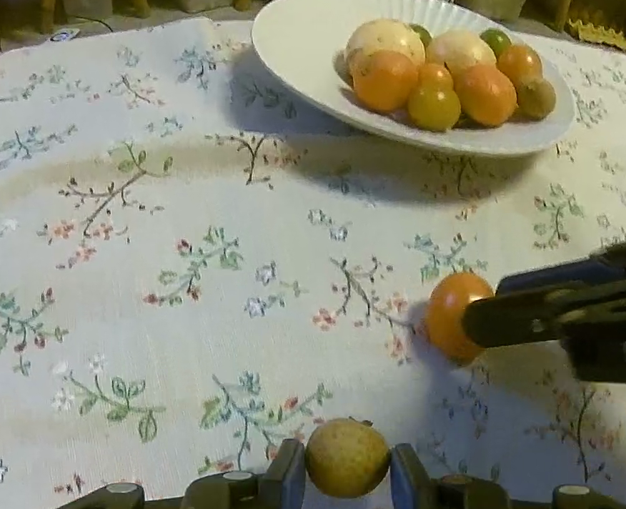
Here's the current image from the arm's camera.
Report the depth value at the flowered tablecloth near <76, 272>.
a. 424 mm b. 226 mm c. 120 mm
b
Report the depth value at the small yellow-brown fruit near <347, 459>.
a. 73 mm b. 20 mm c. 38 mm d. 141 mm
d
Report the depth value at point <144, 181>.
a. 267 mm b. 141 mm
a
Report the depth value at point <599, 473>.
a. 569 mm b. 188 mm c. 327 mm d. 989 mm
b
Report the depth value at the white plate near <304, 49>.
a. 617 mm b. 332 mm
b
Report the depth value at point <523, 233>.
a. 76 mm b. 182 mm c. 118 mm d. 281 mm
d
